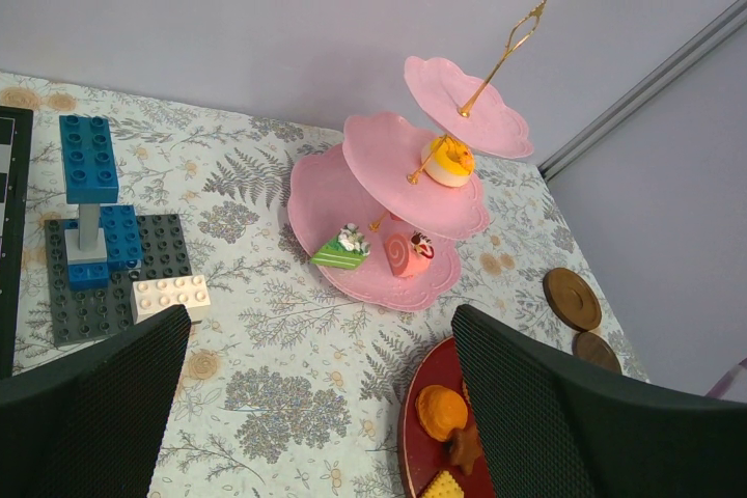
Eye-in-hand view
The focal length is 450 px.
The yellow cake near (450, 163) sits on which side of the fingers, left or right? right
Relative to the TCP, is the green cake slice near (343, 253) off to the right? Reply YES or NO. YES.
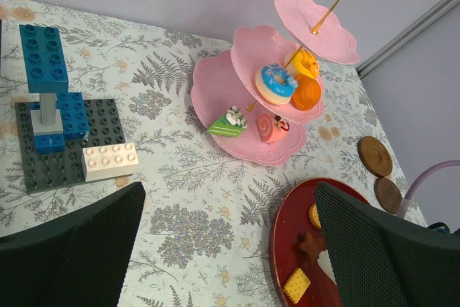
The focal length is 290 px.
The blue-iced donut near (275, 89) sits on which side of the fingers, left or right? right
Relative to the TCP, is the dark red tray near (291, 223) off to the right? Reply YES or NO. YES.
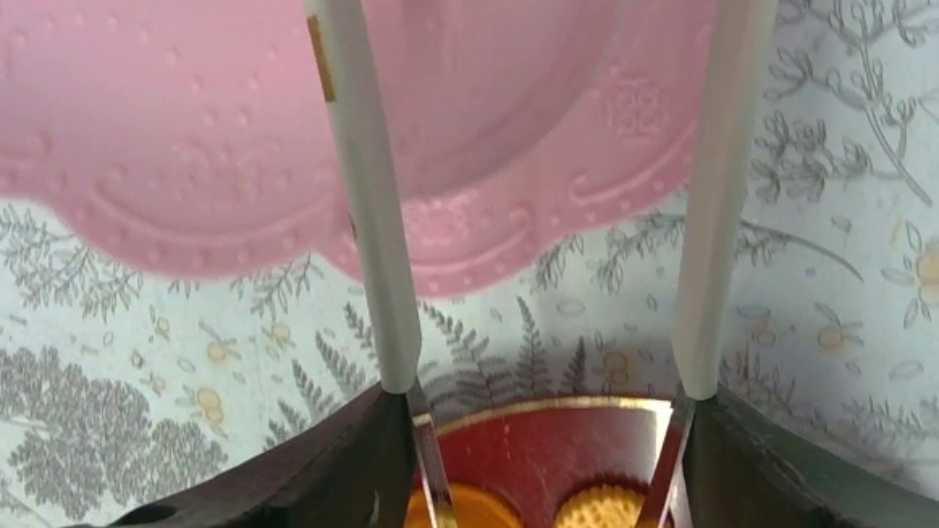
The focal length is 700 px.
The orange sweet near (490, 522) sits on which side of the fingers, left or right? left
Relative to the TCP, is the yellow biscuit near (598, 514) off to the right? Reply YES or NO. YES.
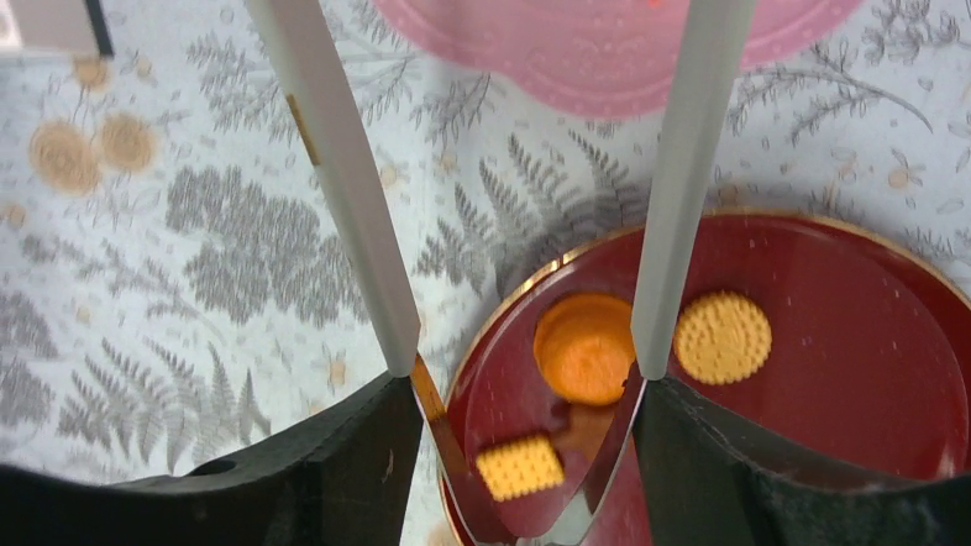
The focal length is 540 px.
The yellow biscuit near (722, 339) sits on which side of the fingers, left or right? right
